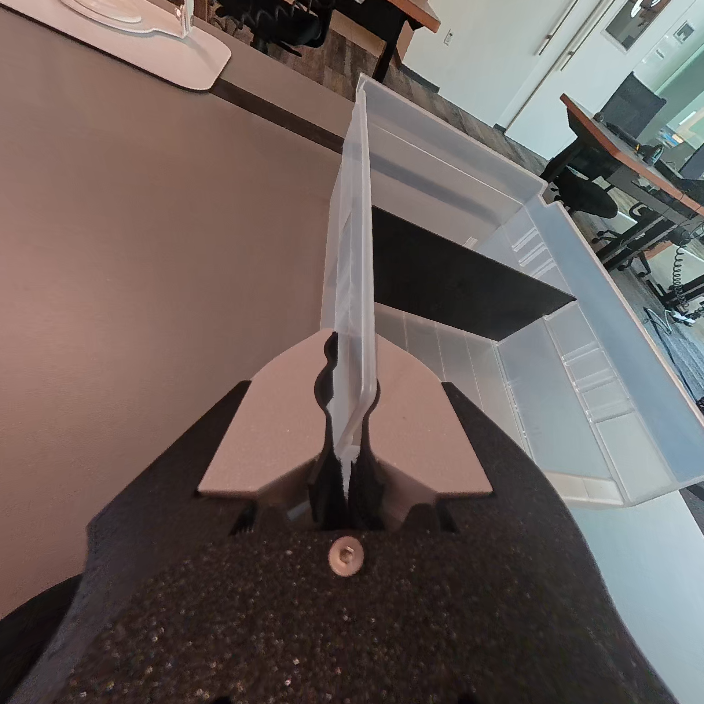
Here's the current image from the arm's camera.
Roughly how much farther back than the surface at (x=674, y=415) is the surface at (x=476, y=303) in cm? Use a full sentence. Depth-wise, the surface at (x=476, y=303) exceeds the surface at (x=674, y=415) by 6.8 cm.
Is the surface at (x=624, y=62) less than 160 cm out from the lens? True or false? false
What's the distance to the surface at (x=399, y=549) from the camera position in cm? Use a full sentence. From the lens, the surface at (x=399, y=549) is about 5.1 cm away.
Please report the distance between the lens and the surface at (x=682, y=19). Report lengths in cm. Use a full sentence. Along the camera's viewing axis, the surface at (x=682, y=19) is 320.2 cm out.
What's the camera depth reading for the surface at (x=49, y=627) in cm? Use a full sentence. The surface at (x=49, y=627) is at a depth of 9.3 cm.
The surface at (x=126, y=96) from the surface at (x=49, y=627), distance in cm? Use a full sentence. From the surface at (x=126, y=96) to the surface at (x=49, y=627) it is 37.1 cm.
